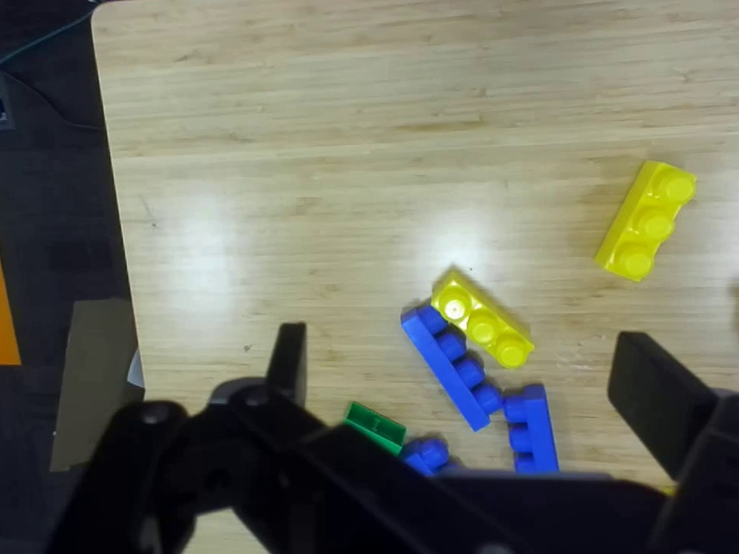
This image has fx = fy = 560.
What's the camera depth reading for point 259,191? approximately 55.4 centimetres
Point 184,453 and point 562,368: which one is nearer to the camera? point 184,453
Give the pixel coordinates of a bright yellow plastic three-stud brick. 483,318
